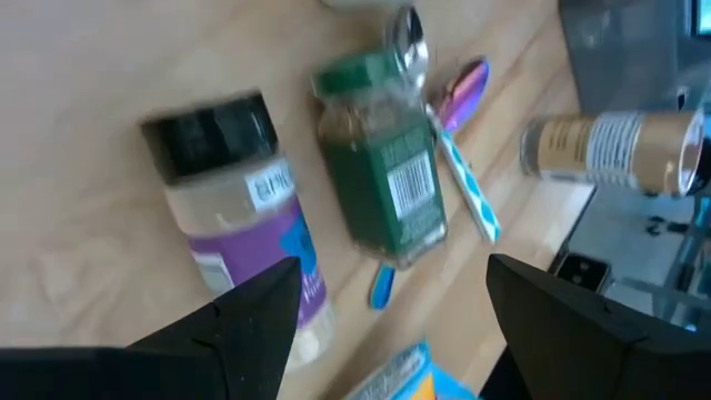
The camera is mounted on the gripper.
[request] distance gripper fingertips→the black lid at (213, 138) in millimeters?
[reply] 70
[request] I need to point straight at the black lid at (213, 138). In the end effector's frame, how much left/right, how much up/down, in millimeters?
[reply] left 57; up 36
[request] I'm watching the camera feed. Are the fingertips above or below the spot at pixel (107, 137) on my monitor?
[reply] below
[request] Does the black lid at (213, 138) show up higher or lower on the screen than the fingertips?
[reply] higher
